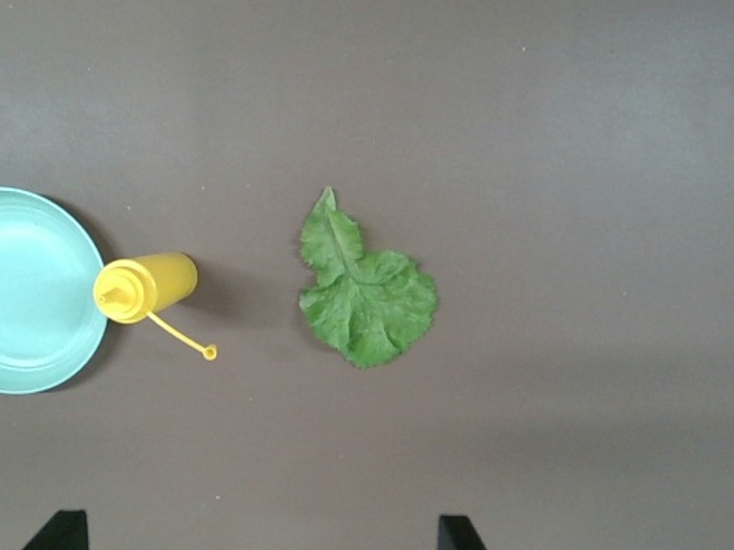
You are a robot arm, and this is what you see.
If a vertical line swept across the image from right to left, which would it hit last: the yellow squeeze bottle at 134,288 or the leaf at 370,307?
The yellow squeeze bottle.
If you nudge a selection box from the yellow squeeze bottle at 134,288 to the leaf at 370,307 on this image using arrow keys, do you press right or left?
Right.
